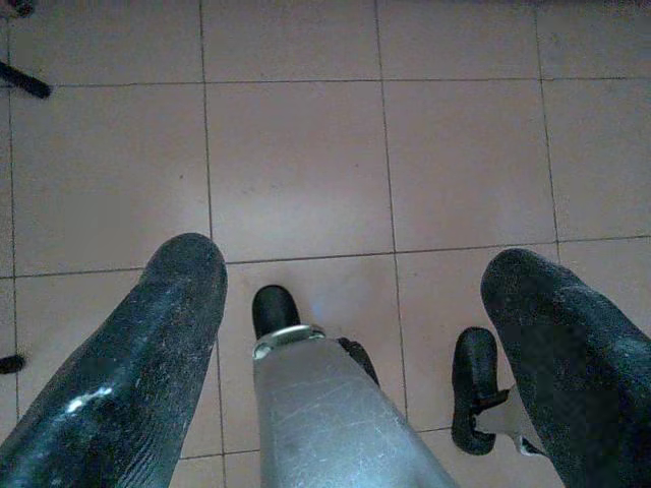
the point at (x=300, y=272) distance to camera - 65.5 cm.
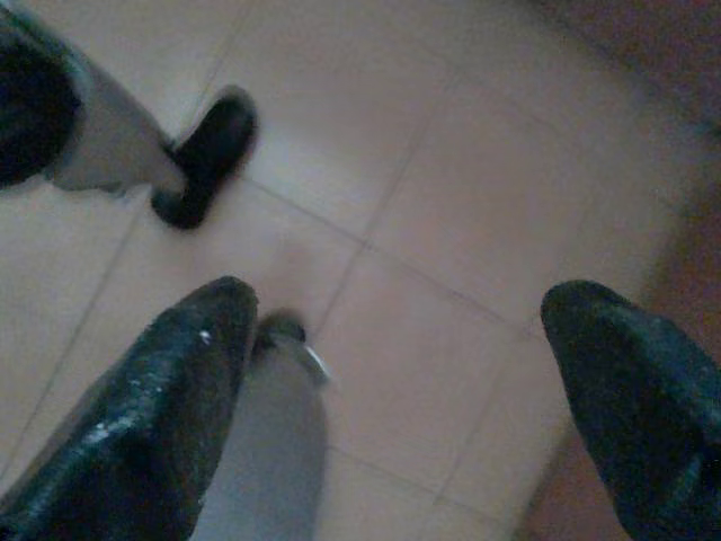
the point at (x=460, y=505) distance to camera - 71.1 cm.
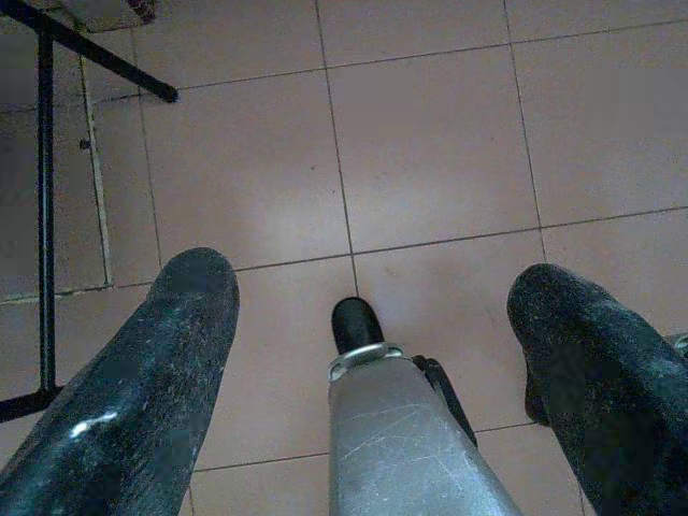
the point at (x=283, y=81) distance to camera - 66.7 cm.
